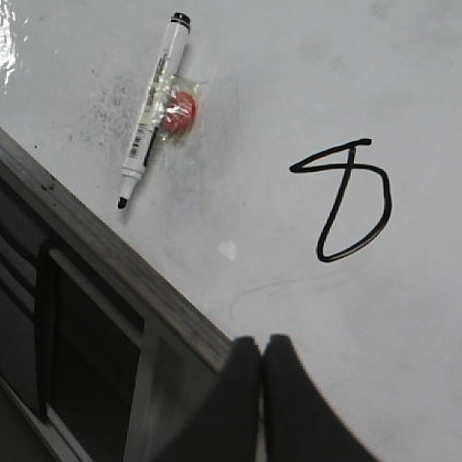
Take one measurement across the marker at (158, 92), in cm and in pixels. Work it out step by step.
Real size: about 14.0 cm
Edge pixels: (122, 208), (183, 13)
Size in the image = sqrt((183 - 122)^2 + (208 - 13)^2) = 204 px
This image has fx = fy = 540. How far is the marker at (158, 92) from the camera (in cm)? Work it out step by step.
Depth = focal length * real size / size in the image = 540 * 14.0 / 204 = 37.1 cm
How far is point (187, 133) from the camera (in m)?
0.372
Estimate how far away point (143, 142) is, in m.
0.357
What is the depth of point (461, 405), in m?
0.264
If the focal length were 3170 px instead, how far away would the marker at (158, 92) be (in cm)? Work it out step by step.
Depth = focal length * real size / size in the image = 3170 * 14.0 / 204 = 217.5 cm
